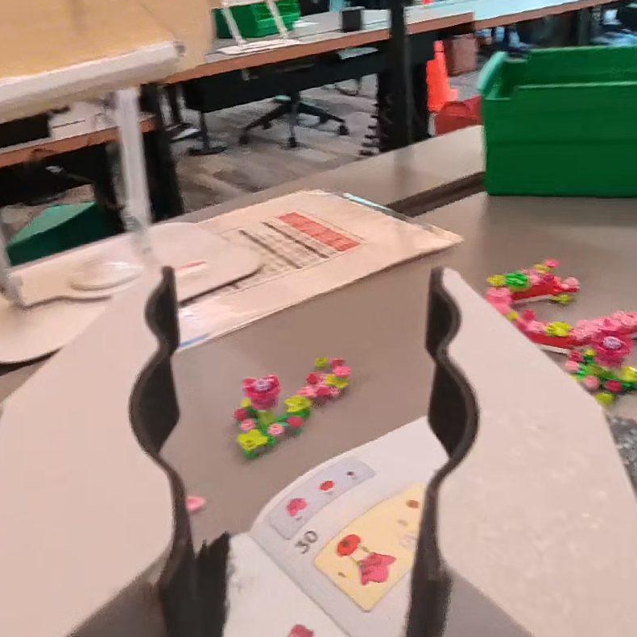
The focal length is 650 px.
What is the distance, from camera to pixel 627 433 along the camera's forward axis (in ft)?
0.30

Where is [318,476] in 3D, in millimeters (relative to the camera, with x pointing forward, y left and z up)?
(299, 1, -74)

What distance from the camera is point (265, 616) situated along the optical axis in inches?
9.68

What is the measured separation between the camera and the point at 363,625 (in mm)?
238

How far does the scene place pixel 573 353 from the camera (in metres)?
0.39

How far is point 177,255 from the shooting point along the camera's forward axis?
569mm

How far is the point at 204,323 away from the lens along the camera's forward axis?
46.7cm

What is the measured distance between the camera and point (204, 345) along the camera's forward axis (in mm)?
441

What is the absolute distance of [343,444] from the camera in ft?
1.11

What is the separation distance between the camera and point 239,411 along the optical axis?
35.8 cm
